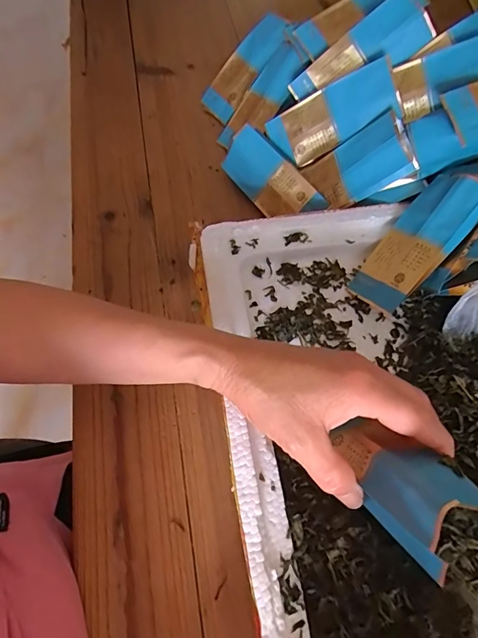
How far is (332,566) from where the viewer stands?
0.244m

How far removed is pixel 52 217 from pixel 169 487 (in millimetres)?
1227

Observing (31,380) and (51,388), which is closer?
(31,380)

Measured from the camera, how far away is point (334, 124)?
0.387 meters

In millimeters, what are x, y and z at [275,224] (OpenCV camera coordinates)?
(33, -85, 363)

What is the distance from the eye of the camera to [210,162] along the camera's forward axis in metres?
0.467

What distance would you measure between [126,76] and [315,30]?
0.842 ft

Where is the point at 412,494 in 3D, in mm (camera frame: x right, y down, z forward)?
(87, 88, 202)

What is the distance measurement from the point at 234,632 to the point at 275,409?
0.555 feet

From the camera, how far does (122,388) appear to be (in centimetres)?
34.0

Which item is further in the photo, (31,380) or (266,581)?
(31,380)

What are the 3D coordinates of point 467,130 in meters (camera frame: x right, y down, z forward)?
(0.184, -0.152, 0.324)

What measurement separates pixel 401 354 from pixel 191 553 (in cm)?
22.8

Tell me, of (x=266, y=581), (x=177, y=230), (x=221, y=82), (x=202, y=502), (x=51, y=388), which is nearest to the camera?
(x=266, y=581)

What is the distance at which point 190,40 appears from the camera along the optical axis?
66.0cm

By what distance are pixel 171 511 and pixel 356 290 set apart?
239 mm

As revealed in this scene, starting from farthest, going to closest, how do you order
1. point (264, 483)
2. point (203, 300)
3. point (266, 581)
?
point (203, 300) → point (264, 483) → point (266, 581)

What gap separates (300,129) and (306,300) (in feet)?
0.586

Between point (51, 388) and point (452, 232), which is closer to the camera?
point (452, 232)

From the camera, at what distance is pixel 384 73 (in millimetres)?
357

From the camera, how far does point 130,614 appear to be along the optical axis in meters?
0.274

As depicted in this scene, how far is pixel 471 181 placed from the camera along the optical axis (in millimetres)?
327

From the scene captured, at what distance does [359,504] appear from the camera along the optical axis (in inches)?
9.35
